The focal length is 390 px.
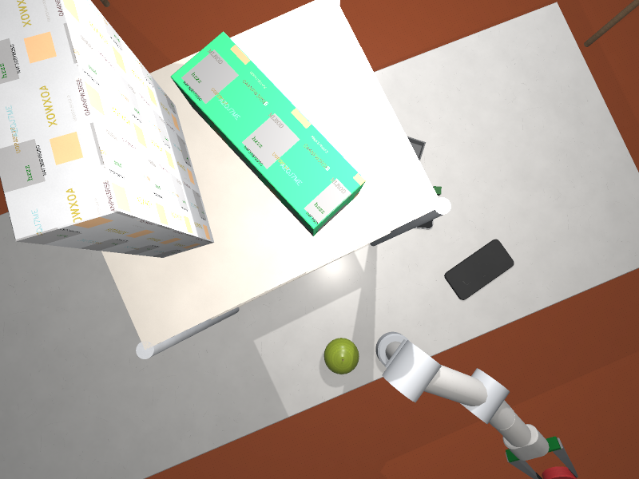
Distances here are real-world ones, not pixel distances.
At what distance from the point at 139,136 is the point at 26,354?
88.1 centimetres

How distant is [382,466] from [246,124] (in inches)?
69.41

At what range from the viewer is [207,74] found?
37.6 centimetres

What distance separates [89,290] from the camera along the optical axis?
3.011ft

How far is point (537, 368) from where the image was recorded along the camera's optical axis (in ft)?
5.78

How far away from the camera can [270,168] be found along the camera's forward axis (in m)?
0.37

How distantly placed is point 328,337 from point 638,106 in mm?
1979

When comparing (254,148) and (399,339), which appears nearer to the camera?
(254,148)

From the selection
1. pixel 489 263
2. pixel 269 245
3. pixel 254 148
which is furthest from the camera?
pixel 489 263

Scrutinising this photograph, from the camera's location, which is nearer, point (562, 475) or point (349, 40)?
point (349, 40)

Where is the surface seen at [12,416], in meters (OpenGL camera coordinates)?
(-0.693, -0.399, -0.890)

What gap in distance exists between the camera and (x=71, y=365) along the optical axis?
902mm

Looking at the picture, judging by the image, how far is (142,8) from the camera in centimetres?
187.5

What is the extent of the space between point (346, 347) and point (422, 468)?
1214 millimetres

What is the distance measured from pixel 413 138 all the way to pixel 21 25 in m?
0.82

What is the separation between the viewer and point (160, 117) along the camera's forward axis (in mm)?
365

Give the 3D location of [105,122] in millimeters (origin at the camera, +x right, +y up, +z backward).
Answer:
(-129, 71, -238)

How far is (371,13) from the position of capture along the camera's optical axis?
1.90 m

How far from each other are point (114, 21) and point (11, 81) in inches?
80.91

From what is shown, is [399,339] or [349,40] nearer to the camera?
[349,40]

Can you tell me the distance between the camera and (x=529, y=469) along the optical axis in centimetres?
76.9

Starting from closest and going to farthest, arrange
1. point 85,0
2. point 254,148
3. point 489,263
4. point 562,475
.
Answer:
1. point 85,0
2. point 254,148
3. point 562,475
4. point 489,263

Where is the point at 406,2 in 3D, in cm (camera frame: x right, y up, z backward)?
(41.8, 114.3, -190.4)
